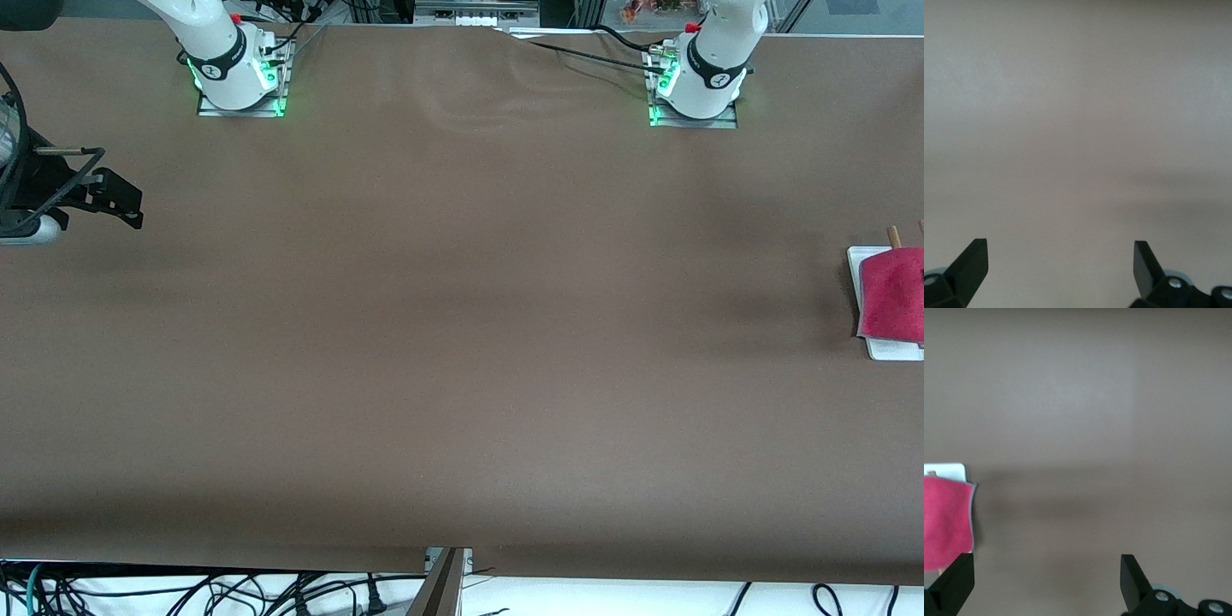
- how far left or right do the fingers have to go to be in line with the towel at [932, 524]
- Left 23.9 cm
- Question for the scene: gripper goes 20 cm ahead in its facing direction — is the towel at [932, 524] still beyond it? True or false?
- True
